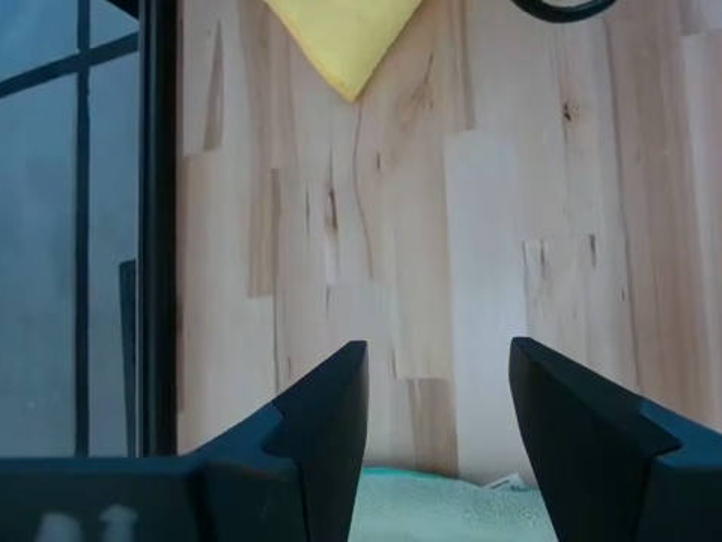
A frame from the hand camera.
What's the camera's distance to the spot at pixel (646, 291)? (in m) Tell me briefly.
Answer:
0.24 meters from the camera.
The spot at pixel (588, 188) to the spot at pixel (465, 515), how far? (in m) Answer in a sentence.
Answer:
I'd say 0.19 meters.
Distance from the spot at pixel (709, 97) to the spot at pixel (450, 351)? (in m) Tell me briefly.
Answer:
About 0.19 meters, straight-line.
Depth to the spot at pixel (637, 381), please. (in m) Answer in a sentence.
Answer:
I'd estimate 0.24 meters.
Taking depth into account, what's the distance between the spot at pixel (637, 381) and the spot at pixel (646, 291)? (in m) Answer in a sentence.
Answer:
That's roughly 0.05 meters.
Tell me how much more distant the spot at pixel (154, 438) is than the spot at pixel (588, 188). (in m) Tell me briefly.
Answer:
by 0.12 meters
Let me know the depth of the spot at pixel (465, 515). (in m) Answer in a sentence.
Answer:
It's 0.26 meters away.
